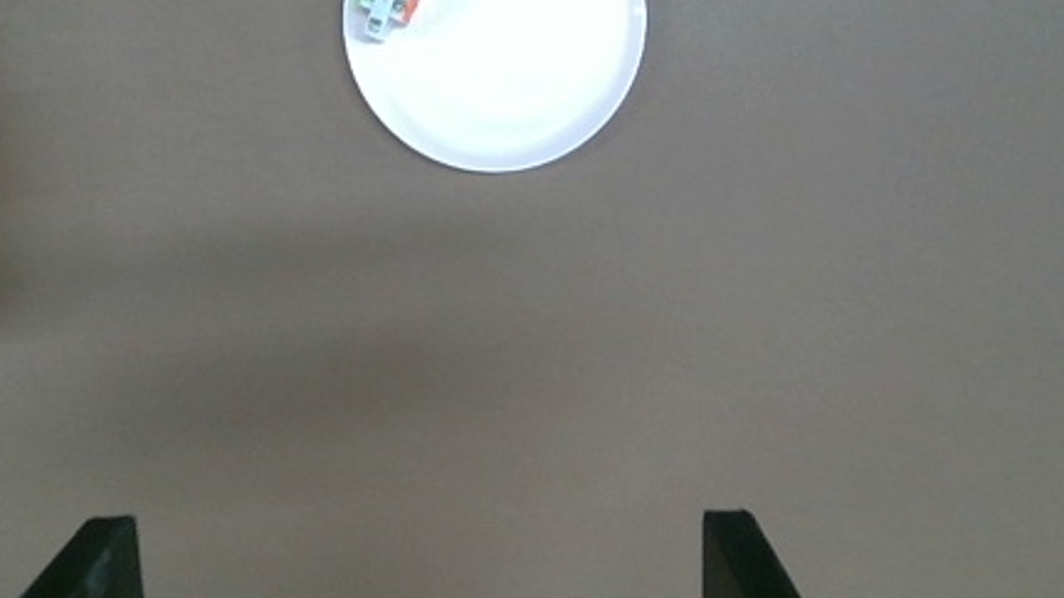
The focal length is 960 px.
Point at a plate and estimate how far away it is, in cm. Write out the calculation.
Pixel: (514, 58)
Endpoints: (344, 19), (645, 19)
Span in pixels = 645 - 344 = 301 px
Physical span ~ 18.4 cm
Distance from the camera = focal length * physical span / span in pixels = 960 * 18.4 / 301 = 58.7 cm
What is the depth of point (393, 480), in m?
0.635
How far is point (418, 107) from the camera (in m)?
0.600
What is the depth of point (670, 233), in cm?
61.0
